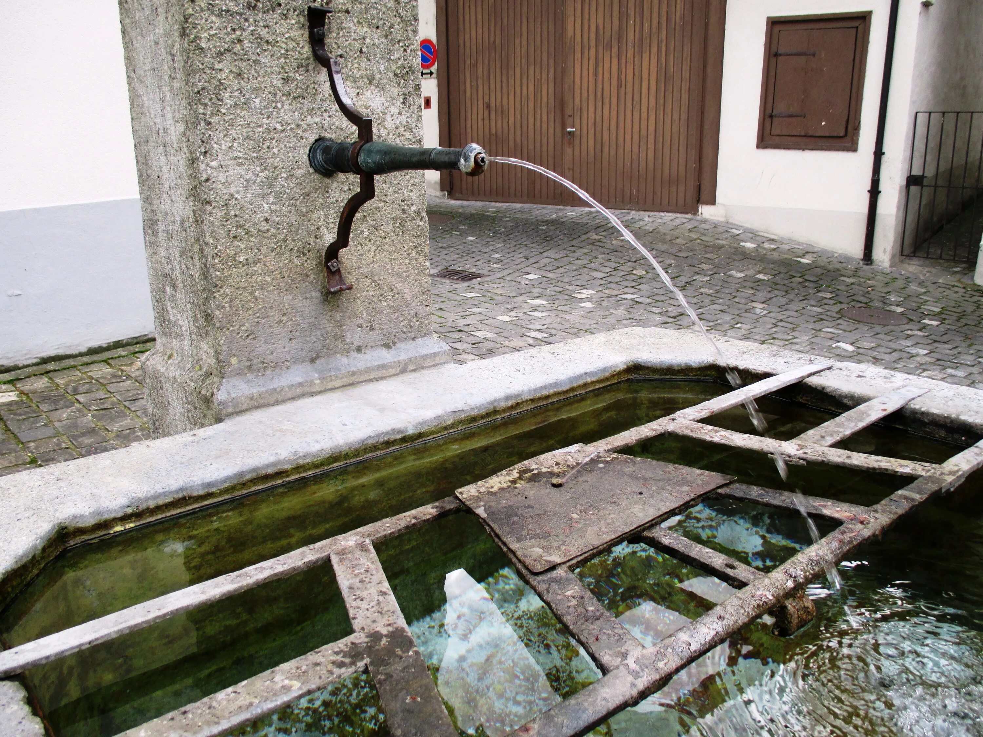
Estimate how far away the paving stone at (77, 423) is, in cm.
414.8
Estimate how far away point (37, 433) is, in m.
4.047
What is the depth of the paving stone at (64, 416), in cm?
431.6
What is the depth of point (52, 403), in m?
4.500
